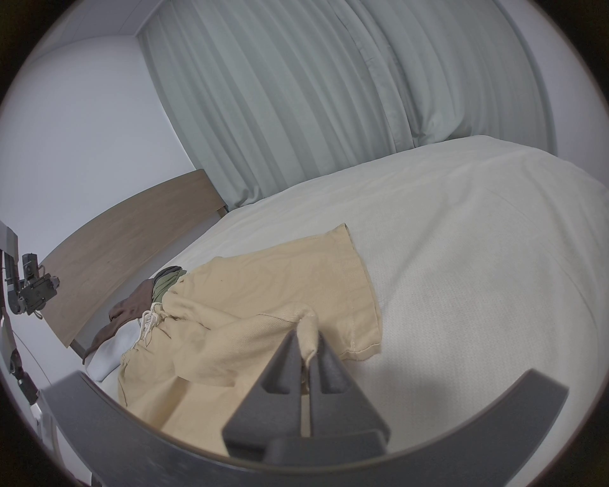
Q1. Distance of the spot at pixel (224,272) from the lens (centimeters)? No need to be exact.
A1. About 26 centimeters

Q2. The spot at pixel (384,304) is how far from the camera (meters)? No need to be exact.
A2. About 0.13 meters

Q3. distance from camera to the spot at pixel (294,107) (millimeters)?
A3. About 817 millimeters

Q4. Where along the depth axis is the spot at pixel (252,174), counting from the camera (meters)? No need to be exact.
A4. About 1.18 meters

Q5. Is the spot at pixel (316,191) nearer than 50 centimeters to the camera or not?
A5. No

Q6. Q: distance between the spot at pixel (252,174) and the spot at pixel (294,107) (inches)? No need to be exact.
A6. About 23 inches

